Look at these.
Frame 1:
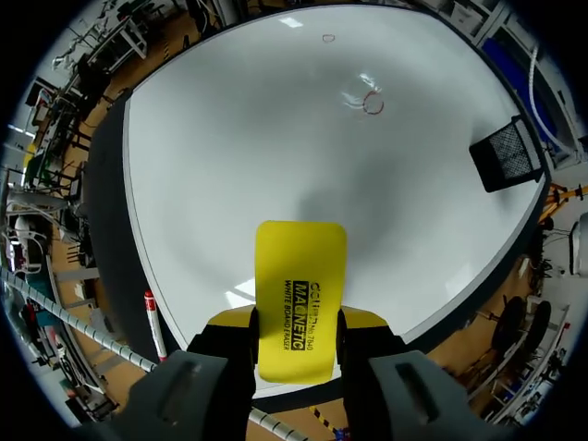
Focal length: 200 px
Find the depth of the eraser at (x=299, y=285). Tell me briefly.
From the lens, the eraser at (x=299, y=285) is about 9.3cm away.
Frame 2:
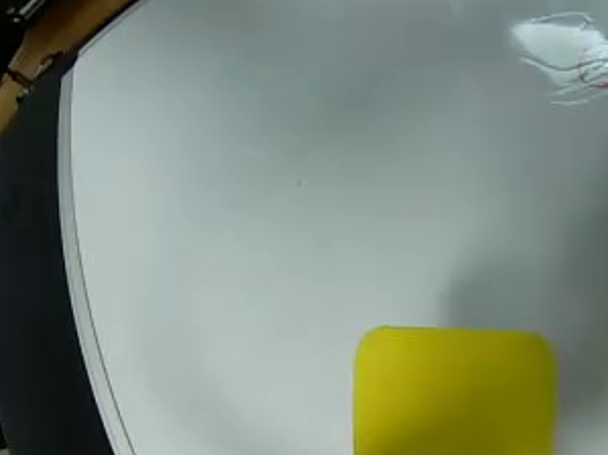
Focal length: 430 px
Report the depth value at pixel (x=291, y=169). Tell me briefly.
The estimated depth of pixel (x=291, y=169) from the camera is 23.0cm.
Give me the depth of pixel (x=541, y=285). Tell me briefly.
Seen from the camera, pixel (x=541, y=285) lies at a depth of 16.5cm.
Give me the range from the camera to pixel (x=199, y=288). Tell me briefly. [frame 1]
Relative to the camera, pixel (x=199, y=288) sits at a depth of 19.0cm.
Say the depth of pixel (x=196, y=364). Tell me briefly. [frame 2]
Pixel (x=196, y=364) lies at roughly 21.6cm from the camera.
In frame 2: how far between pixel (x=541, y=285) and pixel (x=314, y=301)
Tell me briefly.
The direct distance between pixel (x=541, y=285) and pixel (x=314, y=301) works out to 10.5cm.
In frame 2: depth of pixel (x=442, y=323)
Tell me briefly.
The distance from the camera to pixel (x=442, y=323) is 17.6cm.
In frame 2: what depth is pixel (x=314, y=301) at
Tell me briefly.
Pixel (x=314, y=301) lies at roughly 20.1cm from the camera.
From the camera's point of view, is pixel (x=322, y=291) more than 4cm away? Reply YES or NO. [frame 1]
YES
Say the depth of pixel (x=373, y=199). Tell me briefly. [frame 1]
The depth of pixel (x=373, y=199) is 18.5cm.
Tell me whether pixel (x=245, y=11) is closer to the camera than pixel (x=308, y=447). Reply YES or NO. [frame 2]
NO
